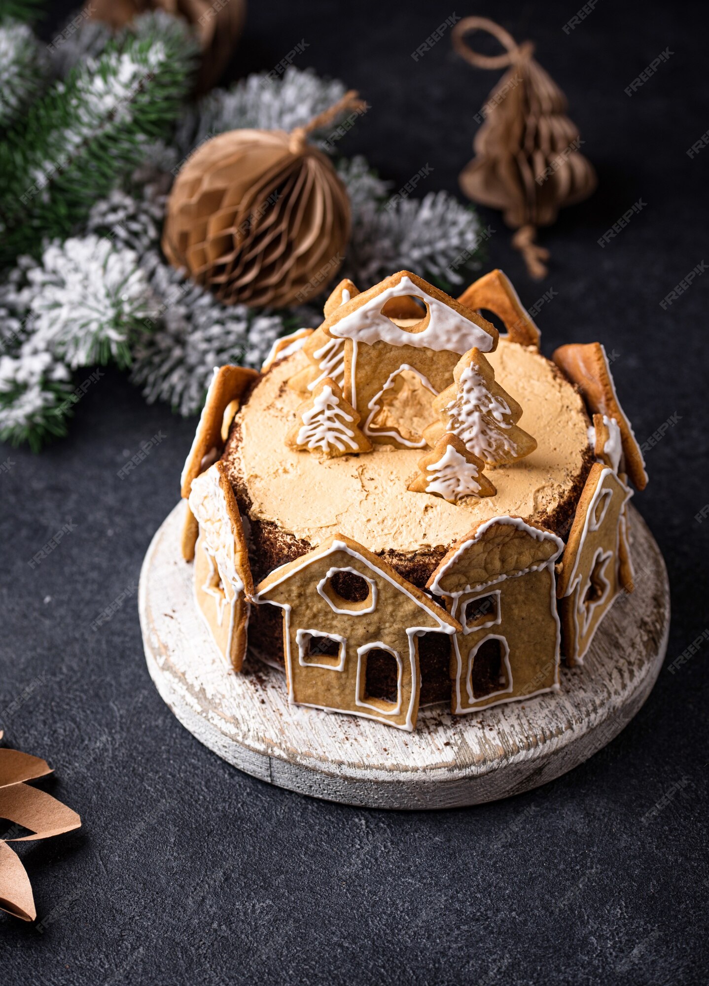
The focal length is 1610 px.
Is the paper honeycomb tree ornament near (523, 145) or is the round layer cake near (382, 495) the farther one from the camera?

The paper honeycomb tree ornament is further away.

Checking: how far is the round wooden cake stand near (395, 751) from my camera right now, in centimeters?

Roughly 73.6cm from the viewpoint.

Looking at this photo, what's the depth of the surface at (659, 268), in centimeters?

Looks like 109.0cm.

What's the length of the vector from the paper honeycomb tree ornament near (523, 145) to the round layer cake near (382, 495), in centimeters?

Somewhere around 42.2cm.

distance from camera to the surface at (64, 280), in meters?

0.929m or so.

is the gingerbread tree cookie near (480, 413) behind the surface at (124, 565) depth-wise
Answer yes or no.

No.

